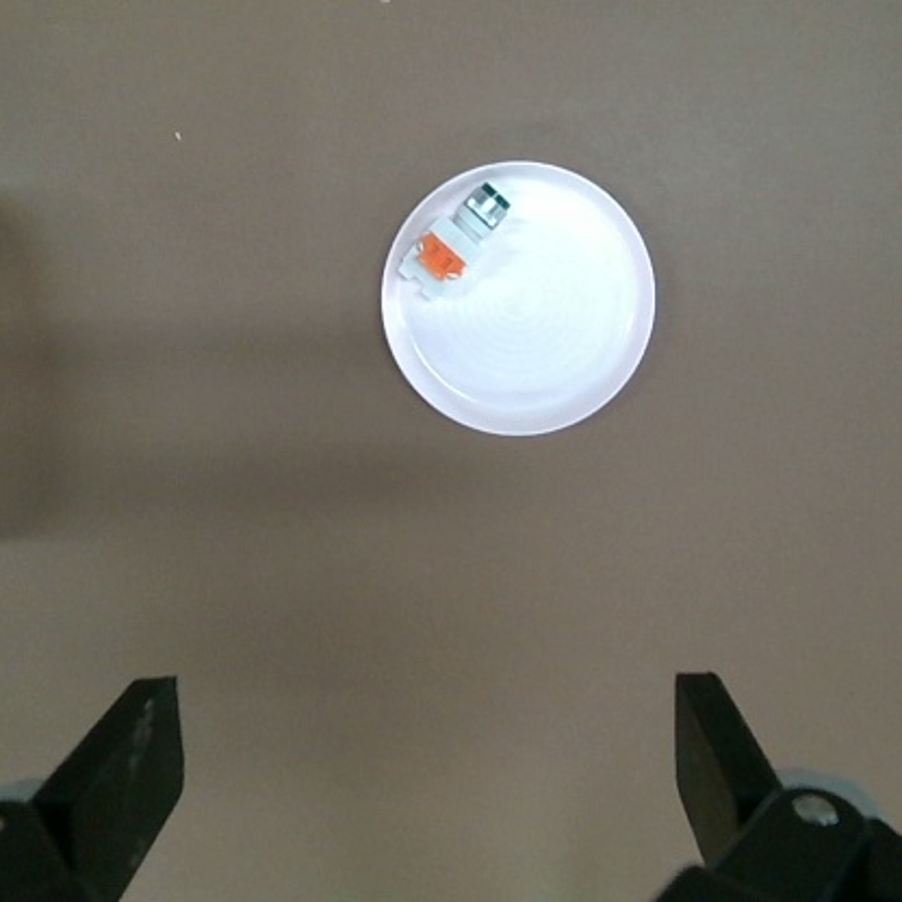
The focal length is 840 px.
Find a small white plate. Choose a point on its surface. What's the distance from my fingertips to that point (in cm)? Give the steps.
Where the fingertips would meet: at (428, 690), depth ≈ 16.4 cm
Small white plate: at (530, 343), depth ≈ 58.3 cm
Ahead = object depth - fingertip depth = 58.3 - 16.4 = 41.9 cm
Right of the fingertips ≈ 4.3 cm
Down from the fingertips ≈ -8.8 cm
Straight-line distance = sqrt(ahead^2 + right^2 + down^2) = sqrt(41.9^2 + 4.3^2 + (-8.8)^2) = 43.0 cm
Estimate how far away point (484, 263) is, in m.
0.576
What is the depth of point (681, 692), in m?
0.147
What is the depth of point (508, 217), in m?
0.569
